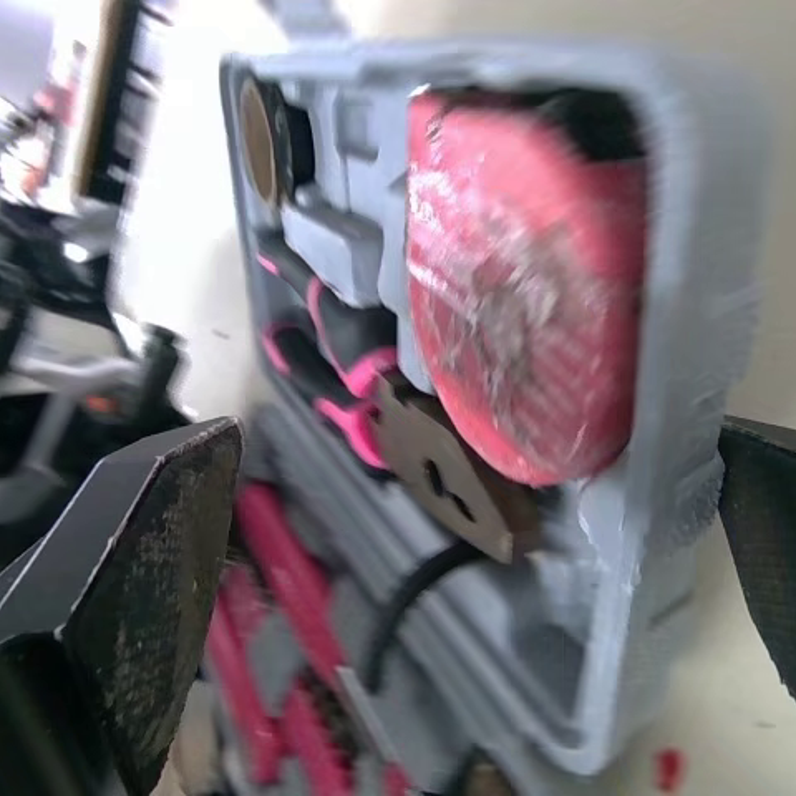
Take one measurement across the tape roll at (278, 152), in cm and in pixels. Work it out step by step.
Physical size ≈ 3.0 cm
Edges: (269, 84), (284, 197)
Apparent size = √((284 − 269)² + (197 − 84)²) = 114 px
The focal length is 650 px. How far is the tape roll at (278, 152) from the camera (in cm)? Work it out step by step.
Depth = focal length × physical size / apparent size = 650 × 3.0 / 114 = 17.1 cm
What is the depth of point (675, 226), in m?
0.071
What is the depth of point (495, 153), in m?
0.084
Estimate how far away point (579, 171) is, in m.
0.077
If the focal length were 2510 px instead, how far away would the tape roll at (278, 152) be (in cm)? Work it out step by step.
Depth = focal length × physical size / apparent size = 2510 × 3.0 / 114 = 66.1 cm
